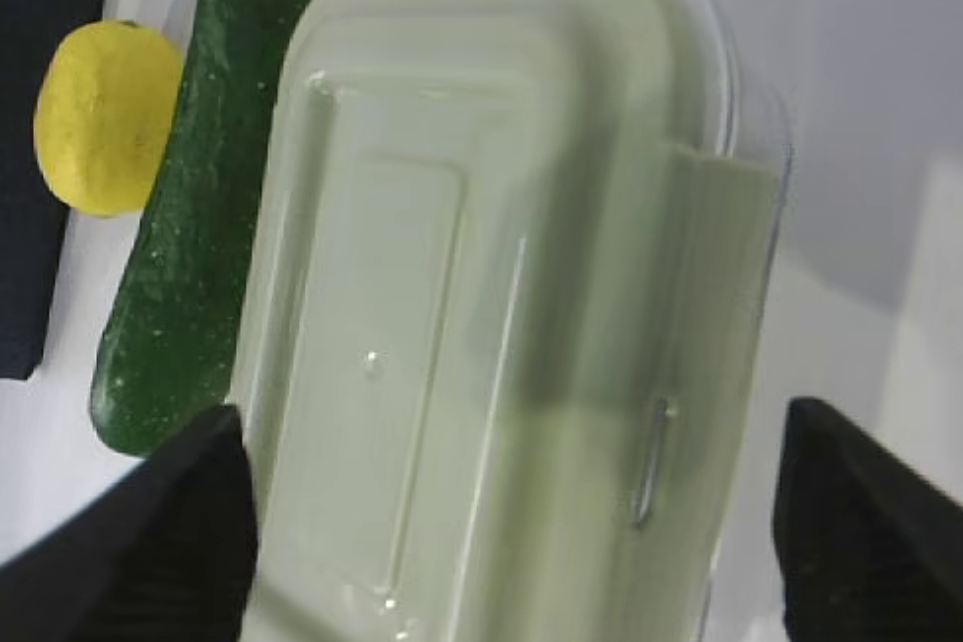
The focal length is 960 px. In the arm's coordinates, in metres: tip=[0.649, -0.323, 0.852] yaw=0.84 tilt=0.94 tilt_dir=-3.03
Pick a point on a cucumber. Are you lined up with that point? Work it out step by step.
Cucumber: at (170, 335)
Spot straight below the gripper: (651, 457)
Error right in the image ≈ -0.174 m
Error up in the image ≈ 0.028 m
Image right, in the arm's axes = (cos(yaw), sin(yaw)) = (cos(0.84), sin(0.84)) = (0.667, 0.745)
Image up, in the arm's axes = (-sin(yaw), cos(yaw)) = (-0.745, 0.667)
Move = error right × image right + error up × image up = -0.174 × (0.667, 0.745) + 0.028 × (-0.745, 0.667) = (-0.137, -0.111) m
New position = tip + move = (0.649, -0.323) + (-0.137, -0.111) = (0.512, -0.434) m
Length of the move = √((-0.137)² + (-0.111)²) = 0.176 m
Lined up (within 0.02 m)? 0.176 ≥ 0.02, so no
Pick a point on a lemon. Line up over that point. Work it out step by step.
Lemon: at (109, 93)
Spot straight below the gripper: (651, 457)
Error right in the image ≈ -0.237 m
Error up in the image ≈ 0.114 m
Image right, in the arm's axes = (cos(yaw), sin(yaw)) = (cos(0.84), sin(0.84)) = (0.667, 0.745)
Image up, in the arm's axes = (-sin(yaw), cos(yaw)) = (-0.745, 0.667)
Move = error right × image right + error up × image up = -0.237 × (0.667, 0.745) + 0.114 × (-0.745, 0.667) = (-0.243, -0.101) m
New position = tip + move = (0.649, -0.323) + (-0.243, -0.101) = (0.406, -0.424) m
Length of the move = √((-0.243)² + (-0.101)²) = 0.263 m
Lined up before the move (within 0.02 m)? 0.263 ≥ 0.02, so no
